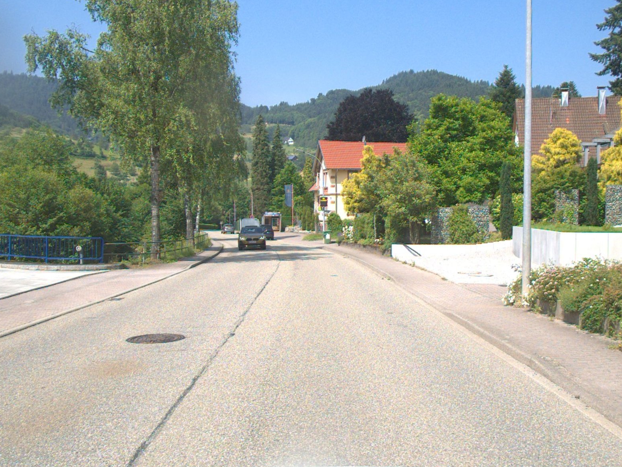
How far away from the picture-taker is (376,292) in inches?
613

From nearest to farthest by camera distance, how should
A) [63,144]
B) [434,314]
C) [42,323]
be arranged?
[42,323] → [434,314] → [63,144]

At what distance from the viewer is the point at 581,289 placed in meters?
9.21

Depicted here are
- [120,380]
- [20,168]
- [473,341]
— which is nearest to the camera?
[120,380]

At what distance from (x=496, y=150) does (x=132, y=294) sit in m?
27.8

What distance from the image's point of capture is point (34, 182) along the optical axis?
35.6 metres

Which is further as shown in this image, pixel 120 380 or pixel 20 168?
pixel 20 168

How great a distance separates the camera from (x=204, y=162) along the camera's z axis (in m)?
39.2

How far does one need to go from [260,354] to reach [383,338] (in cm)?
193

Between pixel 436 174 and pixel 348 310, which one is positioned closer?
pixel 348 310

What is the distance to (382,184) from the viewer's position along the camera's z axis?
30.0 metres

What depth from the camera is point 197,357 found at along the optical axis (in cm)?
774

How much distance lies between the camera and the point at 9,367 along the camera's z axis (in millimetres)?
7456

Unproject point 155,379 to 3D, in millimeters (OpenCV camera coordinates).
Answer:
(-1567, 1405, 6571)

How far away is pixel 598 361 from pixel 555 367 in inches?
22.9

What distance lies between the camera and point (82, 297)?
15189mm

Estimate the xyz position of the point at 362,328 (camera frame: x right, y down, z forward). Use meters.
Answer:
(0.80, 1.41, 10.01)

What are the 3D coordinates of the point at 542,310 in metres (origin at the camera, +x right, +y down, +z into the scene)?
(3.91, 1.24, 10.80)

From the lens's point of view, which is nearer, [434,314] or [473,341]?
[473,341]

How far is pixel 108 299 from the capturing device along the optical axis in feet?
48.1

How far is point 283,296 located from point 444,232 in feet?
56.3

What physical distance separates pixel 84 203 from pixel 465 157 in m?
23.1

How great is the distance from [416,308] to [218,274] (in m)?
10.5
